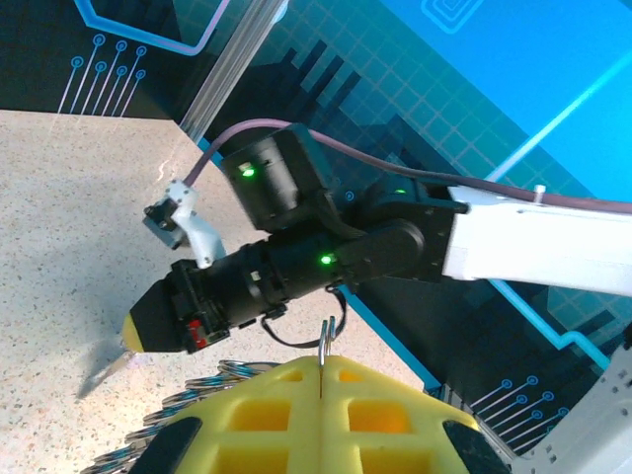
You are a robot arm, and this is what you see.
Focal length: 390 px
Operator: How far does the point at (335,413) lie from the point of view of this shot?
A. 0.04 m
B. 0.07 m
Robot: B.
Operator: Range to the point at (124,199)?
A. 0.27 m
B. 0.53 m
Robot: B.
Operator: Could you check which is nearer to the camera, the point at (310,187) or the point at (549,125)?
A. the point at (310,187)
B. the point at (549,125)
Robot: A.
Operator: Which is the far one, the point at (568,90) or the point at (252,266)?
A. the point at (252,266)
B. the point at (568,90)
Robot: B.
